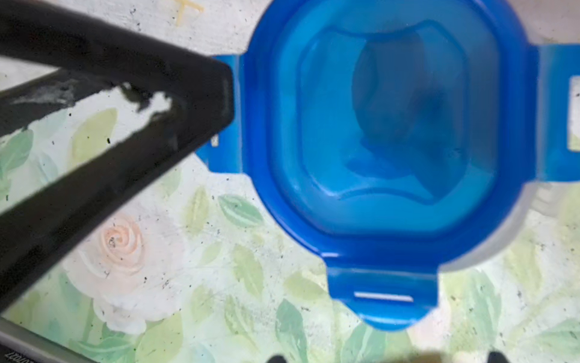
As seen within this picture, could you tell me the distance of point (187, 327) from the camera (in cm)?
33.7

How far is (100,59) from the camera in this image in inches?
3.62

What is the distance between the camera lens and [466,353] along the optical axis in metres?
0.255

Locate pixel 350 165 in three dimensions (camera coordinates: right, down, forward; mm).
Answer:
(18, -4, 118)

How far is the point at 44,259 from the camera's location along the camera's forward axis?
94 millimetres

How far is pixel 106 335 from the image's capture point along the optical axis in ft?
1.209

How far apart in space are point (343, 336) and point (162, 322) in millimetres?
141

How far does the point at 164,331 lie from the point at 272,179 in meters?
0.256

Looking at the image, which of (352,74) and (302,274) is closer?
(352,74)

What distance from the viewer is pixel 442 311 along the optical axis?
0.256 meters

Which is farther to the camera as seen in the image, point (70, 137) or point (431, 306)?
point (70, 137)

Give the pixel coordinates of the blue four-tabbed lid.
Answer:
(379, 100)

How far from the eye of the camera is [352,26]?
109 millimetres

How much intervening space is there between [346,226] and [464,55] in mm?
57

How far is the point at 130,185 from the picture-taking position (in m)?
0.103

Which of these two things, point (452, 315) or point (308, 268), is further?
point (308, 268)

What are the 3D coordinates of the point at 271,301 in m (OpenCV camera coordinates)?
(-0.009, 0.078, 0.306)

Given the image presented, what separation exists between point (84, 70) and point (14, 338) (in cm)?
37.8
